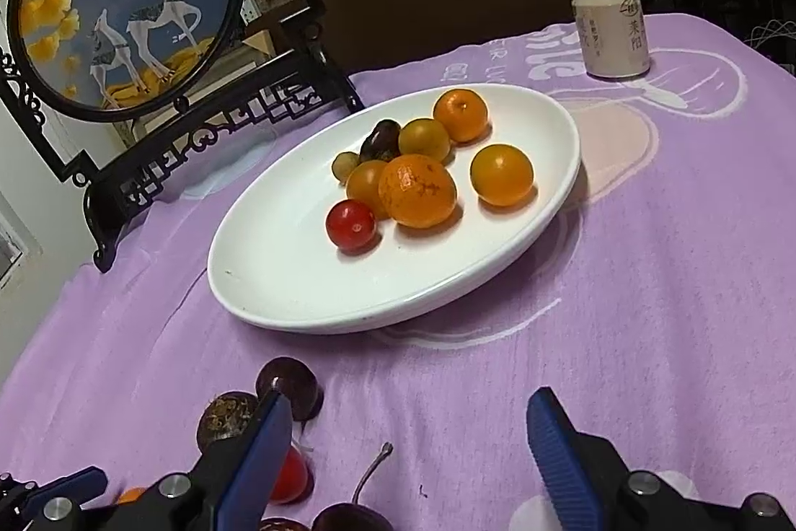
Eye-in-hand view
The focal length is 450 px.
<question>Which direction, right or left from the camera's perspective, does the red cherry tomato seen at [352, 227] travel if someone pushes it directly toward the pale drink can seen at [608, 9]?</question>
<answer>Right</answer>
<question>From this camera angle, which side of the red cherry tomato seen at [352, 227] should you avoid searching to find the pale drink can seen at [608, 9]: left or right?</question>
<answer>Left</answer>
